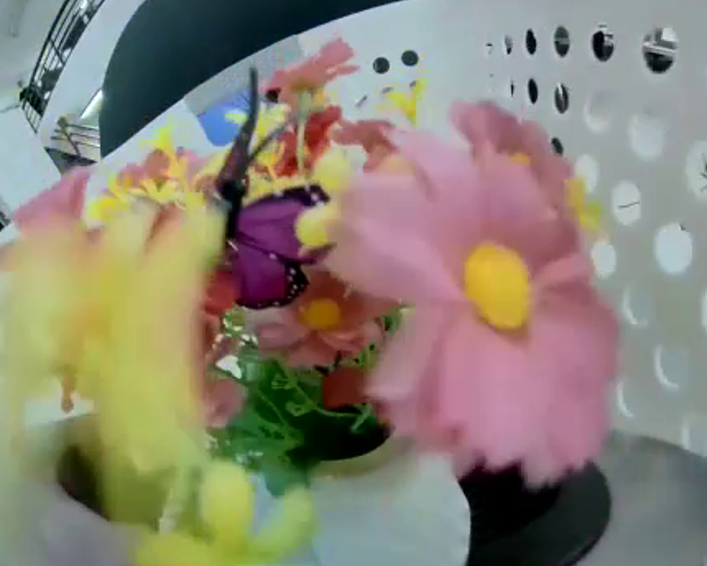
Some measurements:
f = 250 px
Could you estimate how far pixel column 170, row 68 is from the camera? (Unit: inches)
The camera is 5.4 inches from pixel column 170, row 68.
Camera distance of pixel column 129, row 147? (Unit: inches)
It's about 4.8 inches away.
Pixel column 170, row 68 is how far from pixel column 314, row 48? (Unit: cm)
16.1 centimetres
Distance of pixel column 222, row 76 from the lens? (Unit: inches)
Around 4.1 inches.
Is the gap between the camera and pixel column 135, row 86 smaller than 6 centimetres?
Nope
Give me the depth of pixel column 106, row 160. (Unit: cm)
It's about 11.8 centimetres away.
